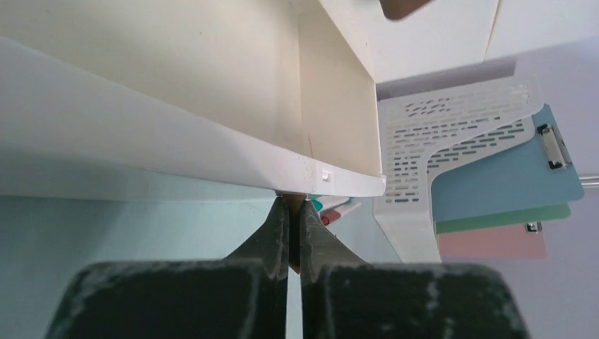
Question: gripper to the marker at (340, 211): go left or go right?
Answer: Right

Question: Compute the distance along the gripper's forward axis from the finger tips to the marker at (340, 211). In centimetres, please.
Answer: 10.3 cm

